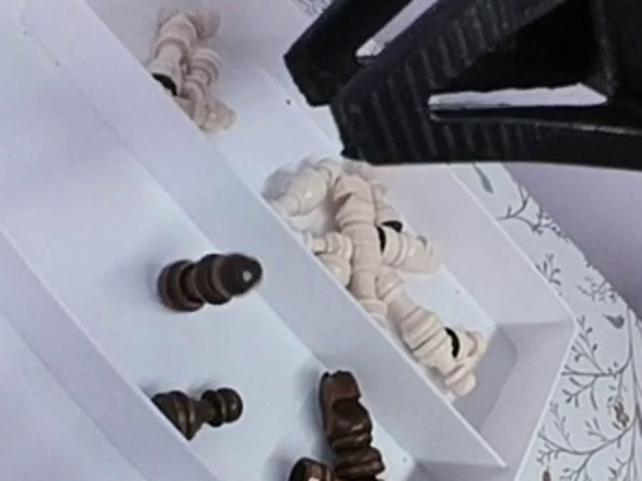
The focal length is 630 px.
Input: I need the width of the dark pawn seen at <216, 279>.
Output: 14 mm
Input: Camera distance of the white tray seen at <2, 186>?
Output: 174 mm
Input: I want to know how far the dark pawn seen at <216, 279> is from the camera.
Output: 176 mm
